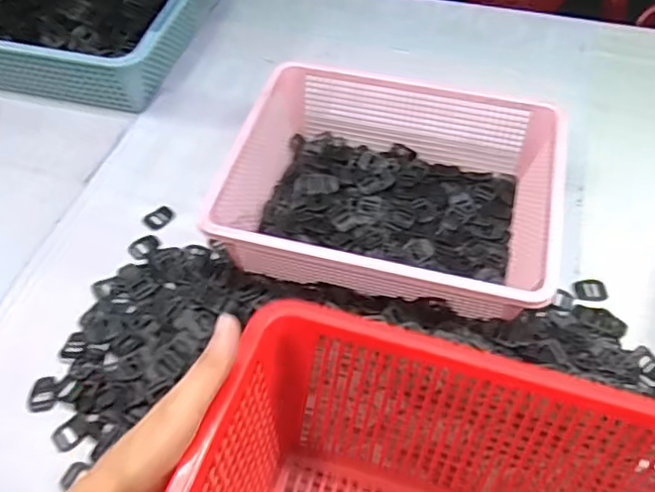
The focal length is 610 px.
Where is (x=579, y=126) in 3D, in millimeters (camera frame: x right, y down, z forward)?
(392, -186, 938)

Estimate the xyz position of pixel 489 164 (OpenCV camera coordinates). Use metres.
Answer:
(0.225, -0.114, 0.841)

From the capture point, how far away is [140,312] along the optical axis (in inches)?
28.38

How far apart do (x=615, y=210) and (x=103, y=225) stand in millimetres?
702

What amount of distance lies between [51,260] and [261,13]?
0.602m

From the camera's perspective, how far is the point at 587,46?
1039 millimetres

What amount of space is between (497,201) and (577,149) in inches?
7.47

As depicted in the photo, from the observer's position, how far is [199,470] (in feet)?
0.995

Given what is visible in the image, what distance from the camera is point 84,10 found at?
3.137 feet

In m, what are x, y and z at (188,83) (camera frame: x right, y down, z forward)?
(-0.235, -0.274, 1.028)

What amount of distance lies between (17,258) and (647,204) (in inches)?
33.50

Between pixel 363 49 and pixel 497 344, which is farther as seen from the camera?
pixel 363 49

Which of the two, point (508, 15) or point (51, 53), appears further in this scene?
point (508, 15)

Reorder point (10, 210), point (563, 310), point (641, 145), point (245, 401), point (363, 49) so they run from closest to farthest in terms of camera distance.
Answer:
point (245, 401)
point (563, 310)
point (10, 210)
point (641, 145)
point (363, 49)

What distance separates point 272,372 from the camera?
1.260ft

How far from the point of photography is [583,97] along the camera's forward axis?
96.8 centimetres

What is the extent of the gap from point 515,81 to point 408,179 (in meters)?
0.345

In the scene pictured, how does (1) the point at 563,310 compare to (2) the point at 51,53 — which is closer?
(1) the point at 563,310

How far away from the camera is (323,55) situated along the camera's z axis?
3.451ft

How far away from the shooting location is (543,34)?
42.08 inches

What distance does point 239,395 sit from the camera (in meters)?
0.342

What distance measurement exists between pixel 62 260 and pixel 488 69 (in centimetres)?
74.7

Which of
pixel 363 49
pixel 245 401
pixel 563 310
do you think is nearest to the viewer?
pixel 245 401
